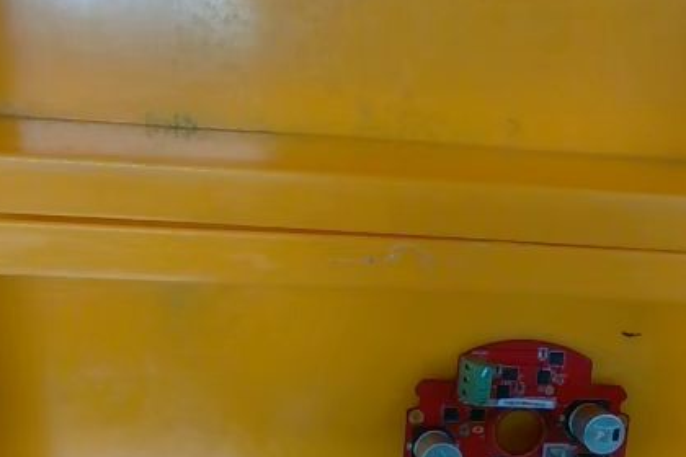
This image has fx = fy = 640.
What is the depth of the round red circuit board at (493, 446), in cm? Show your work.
Actual size: about 9.0 cm
Endpoints: (405, 442), (624, 454)
Apparent size = sqrt((624 - 405)^2 + (454 - 442)^2) = 219 px
Depth = focal length * actual size / apparent size = 640 * 9.0 / 219 = 26.3 cm
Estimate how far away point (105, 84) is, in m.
0.22
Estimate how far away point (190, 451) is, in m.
0.26
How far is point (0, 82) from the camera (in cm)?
21.5
